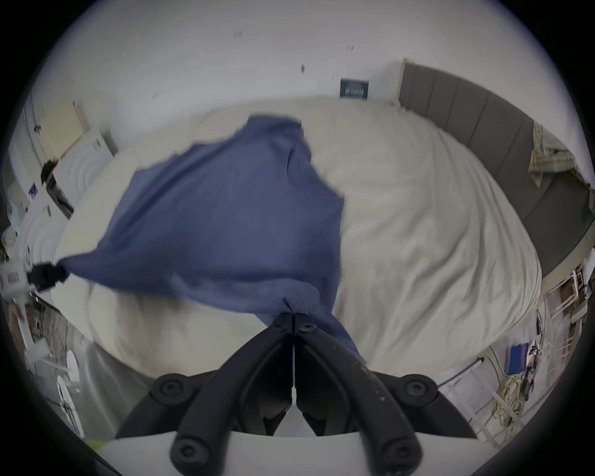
Tell me the distance from the viewpoint to point <361, 253>. Measure in cm.
23.9
What's the 3D distance point <182, 254> to point <376, 185> (cm)?
37.2
Which is the more distant of point <420, 281> and point <276, 141>?
point <276, 141>
Find the depth of point <376, 185>. Measure in cm.
31.2
quick check: point <189, 353> or point <241, 236> closer to cam?
point <189, 353>
